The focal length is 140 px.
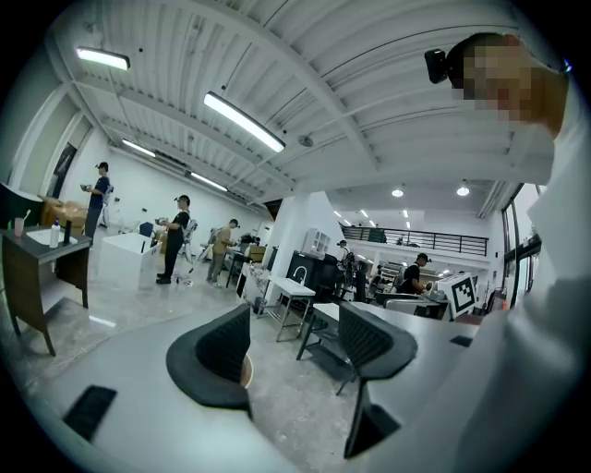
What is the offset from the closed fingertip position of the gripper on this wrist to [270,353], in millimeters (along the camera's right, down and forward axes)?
(-347, 1387, 1316)

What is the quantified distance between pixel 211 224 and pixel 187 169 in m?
2.150

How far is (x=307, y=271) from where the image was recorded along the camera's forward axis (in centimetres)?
260.7

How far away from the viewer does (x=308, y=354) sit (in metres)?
1.599

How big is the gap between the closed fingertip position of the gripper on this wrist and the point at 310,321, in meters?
1.720

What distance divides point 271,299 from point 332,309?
143.5cm

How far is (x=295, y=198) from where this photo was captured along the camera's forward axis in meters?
2.993

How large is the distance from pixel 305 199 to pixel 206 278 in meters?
3.148

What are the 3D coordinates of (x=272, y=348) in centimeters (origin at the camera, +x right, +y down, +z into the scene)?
(-32.2, 146.1, 153.6)

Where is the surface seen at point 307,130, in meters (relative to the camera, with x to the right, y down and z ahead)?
(0.147, -1.501, 1.677)

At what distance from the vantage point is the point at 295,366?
1300 millimetres

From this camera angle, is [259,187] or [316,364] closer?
[316,364]

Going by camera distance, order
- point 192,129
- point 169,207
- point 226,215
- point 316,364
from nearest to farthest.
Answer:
point 316,364 → point 192,129 → point 169,207 → point 226,215

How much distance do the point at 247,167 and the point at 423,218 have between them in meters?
8.361

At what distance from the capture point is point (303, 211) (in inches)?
115.28

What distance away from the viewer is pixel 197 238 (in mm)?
4582

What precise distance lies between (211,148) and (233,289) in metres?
3.402

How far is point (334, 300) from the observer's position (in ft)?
6.855

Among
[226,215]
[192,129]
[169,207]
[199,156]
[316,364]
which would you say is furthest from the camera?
[226,215]

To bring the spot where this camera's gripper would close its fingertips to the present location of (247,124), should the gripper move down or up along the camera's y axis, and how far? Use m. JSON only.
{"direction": "up", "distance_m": 1.457}

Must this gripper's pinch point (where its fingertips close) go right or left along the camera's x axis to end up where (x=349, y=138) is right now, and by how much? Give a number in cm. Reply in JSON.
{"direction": "right", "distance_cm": 60.2}

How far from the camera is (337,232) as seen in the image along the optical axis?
5640mm

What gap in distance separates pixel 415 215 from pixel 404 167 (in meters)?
6.831

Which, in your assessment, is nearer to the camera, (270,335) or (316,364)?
(316,364)

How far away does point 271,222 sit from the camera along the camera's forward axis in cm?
585.7

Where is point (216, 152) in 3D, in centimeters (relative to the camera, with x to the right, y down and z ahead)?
(-192.2, -201.7, 275.3)

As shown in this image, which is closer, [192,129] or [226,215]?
[192,129]
